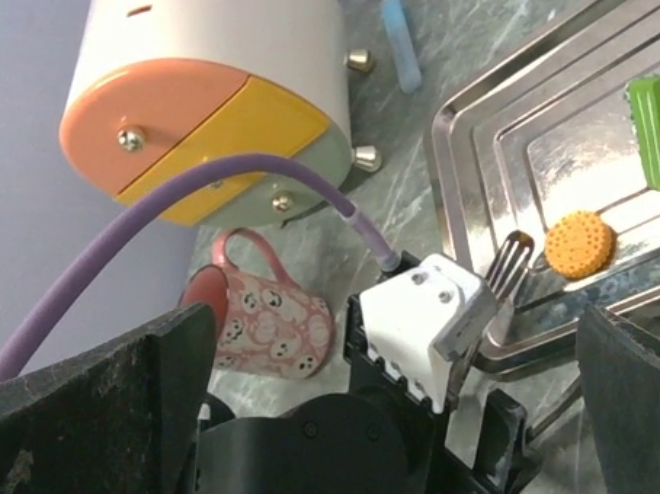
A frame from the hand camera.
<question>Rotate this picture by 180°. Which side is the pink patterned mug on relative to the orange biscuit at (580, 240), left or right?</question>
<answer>right</answer>
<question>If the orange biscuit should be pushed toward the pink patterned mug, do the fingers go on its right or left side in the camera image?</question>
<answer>right</answer>
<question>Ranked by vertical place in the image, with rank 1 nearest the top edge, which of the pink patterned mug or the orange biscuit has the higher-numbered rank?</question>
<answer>the pink patterned mug</answer>
